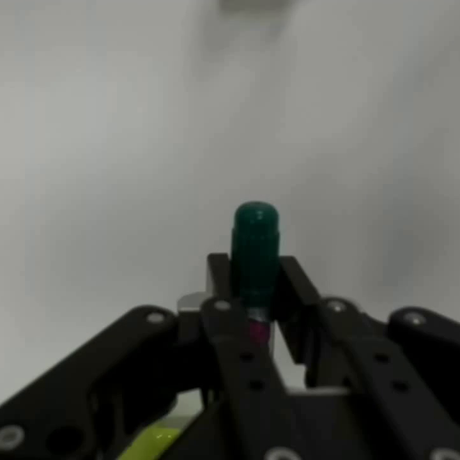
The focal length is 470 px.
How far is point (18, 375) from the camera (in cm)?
32.9
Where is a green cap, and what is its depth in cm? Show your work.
Position in the image: (254, 243)
Endpoints: (252, 318), (257, 201)
Apparent size = sqrt((257 - 252)^2 + (318 - 201)^2) = 117 px
True size ≈ 4.2 cm
Depth = focal length * true size / apparent size = 470 * 4.2 / 117 = 16.9 cm
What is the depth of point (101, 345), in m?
0.109
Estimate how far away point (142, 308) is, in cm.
12.3
